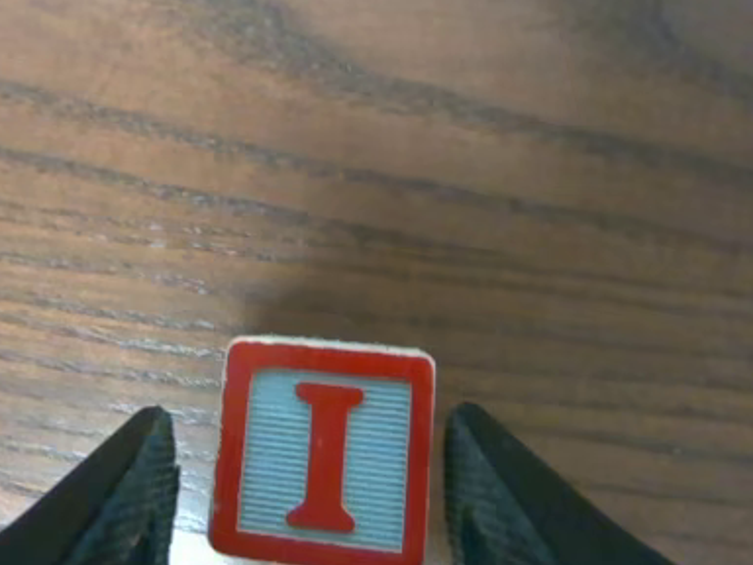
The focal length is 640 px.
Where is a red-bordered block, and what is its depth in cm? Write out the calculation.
Location: (328, 401)
Edges: (220, 445), (428, 465)
Span in pixels = √((428 − 220)² + (465 − 445)²) = 209 px
Real span ≈ 2.8 cm
Depth = focal length × real span / span in pixels = 640 × 2.8 / 209 = 8.6 cm
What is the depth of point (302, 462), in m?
0.09
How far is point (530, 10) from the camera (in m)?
0.13
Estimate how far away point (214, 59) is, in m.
0.14
